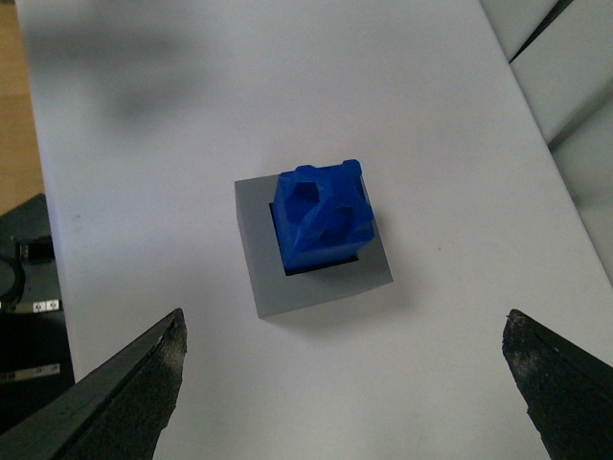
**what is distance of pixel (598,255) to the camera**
407mm.

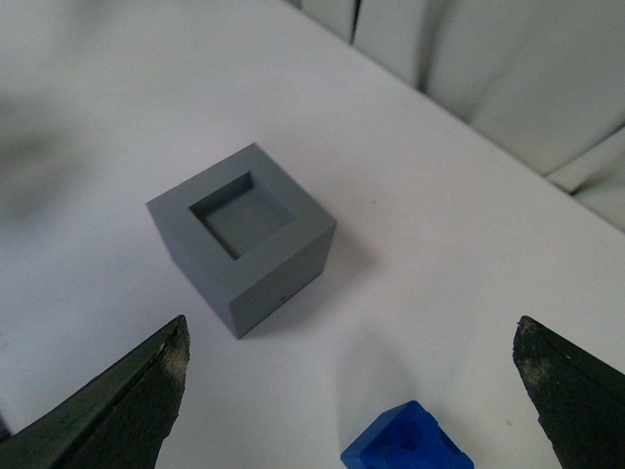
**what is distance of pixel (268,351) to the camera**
300mm.

